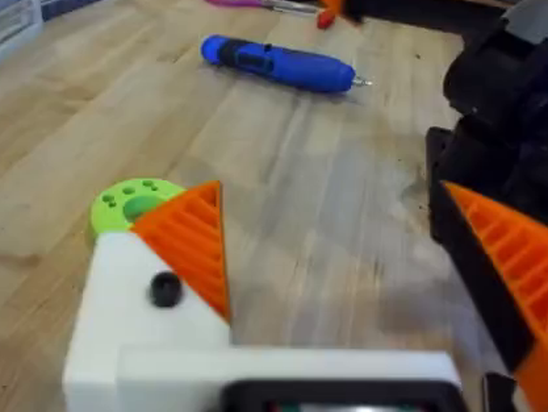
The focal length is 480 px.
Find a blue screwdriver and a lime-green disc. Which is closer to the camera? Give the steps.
Blue screwdriver: pixel (305, 70), depth ≈ 60.8 cm
Lime-green disc: pixel (130, 199), depth ≈ 39.6 cm
Depths: 39.6 < 60.8
Answer: lime-green disc
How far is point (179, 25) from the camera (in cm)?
77.1
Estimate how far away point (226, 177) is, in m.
0.47
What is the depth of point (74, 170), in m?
0.45
